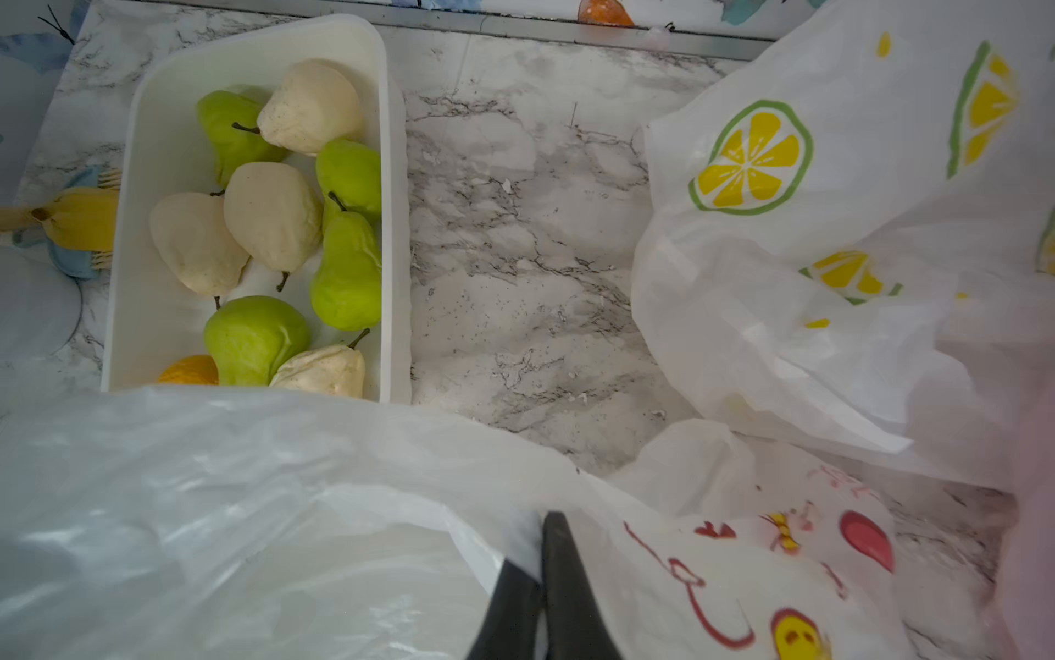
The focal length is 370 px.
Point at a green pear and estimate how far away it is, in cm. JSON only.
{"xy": [258, 331], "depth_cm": 28.2}
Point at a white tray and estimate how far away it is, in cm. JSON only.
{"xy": [159, 314], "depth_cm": 32.4}
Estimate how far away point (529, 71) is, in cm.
35.8
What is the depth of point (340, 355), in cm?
28.5
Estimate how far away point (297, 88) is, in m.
0.306
